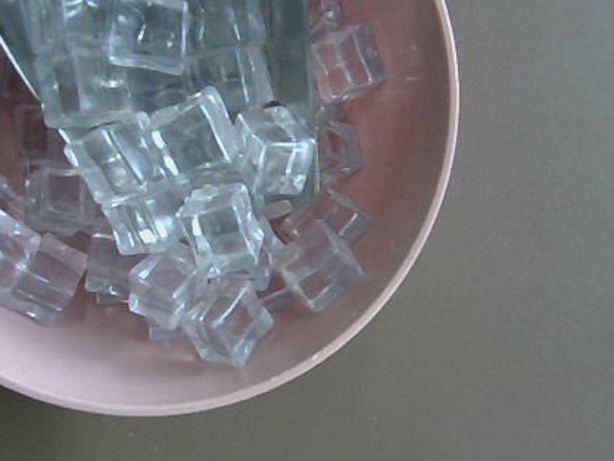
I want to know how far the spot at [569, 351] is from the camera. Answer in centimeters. 34.8 centimetres.
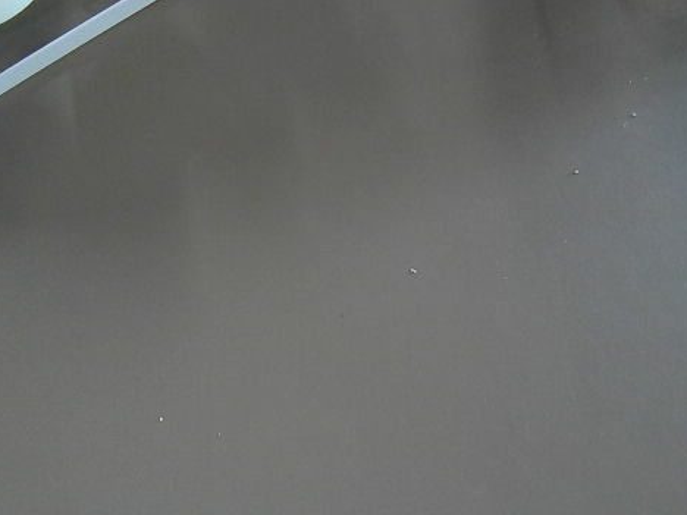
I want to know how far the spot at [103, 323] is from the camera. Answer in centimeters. 35.4 centimetres.
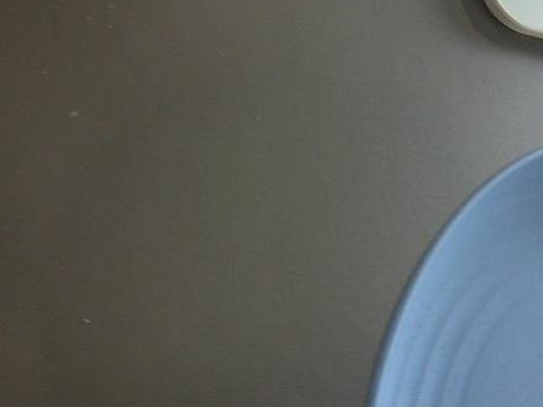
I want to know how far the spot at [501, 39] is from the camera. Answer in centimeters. 34.4 centimetres.
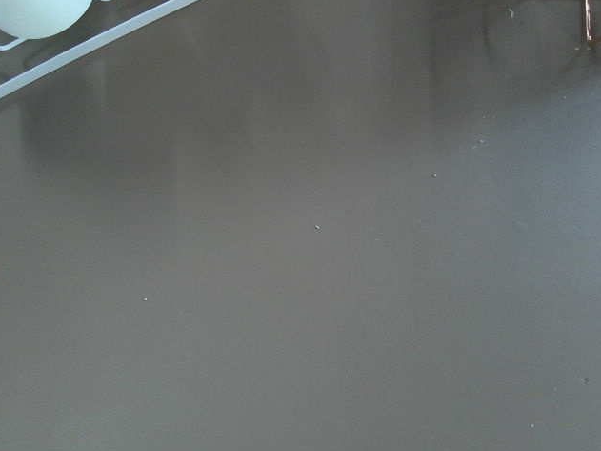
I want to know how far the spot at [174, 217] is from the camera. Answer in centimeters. 35.1 centimetres.
